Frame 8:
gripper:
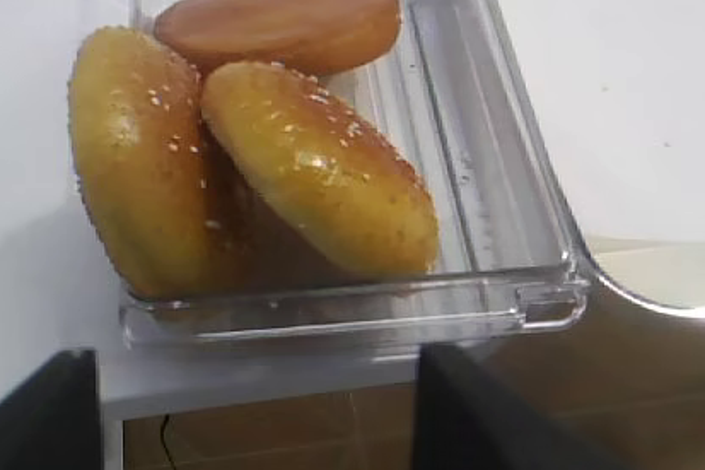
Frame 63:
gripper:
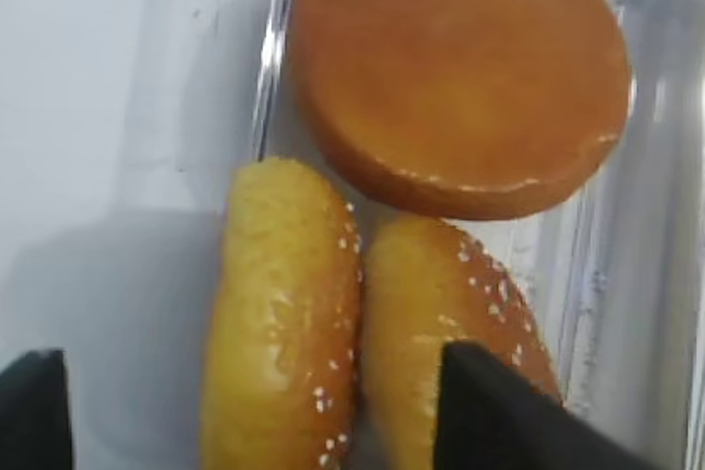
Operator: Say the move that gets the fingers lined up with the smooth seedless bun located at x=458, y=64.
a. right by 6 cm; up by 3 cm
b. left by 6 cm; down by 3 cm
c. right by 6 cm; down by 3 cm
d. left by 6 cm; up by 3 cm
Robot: a. right by 6 cm; up by 3 cm
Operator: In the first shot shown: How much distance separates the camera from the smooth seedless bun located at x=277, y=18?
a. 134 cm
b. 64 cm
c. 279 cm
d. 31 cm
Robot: d. 31 cm
